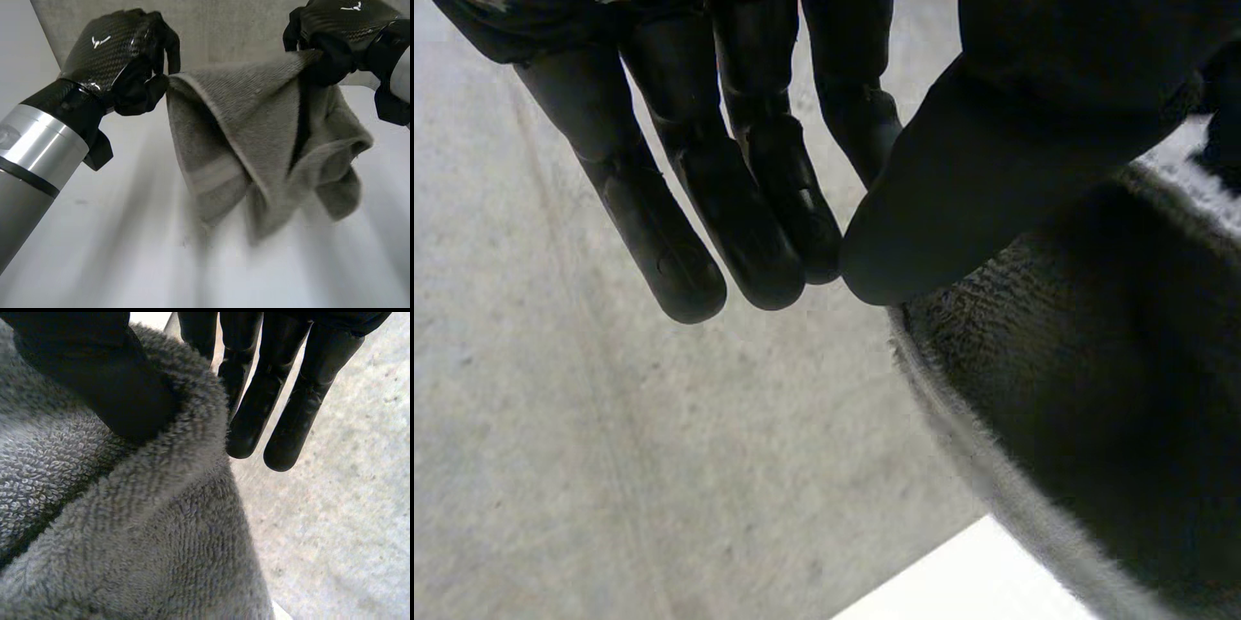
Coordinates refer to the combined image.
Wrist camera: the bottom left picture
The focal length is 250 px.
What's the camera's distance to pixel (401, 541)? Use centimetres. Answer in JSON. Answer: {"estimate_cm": 53.7}
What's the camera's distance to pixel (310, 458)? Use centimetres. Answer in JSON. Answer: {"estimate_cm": 64.2}
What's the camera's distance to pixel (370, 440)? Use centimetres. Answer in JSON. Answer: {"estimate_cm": 57.6}
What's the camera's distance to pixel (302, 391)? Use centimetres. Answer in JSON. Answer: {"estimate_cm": 12.8}
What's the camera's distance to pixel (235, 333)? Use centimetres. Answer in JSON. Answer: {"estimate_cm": 13.8}
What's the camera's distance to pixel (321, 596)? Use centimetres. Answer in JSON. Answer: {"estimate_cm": 61.1}
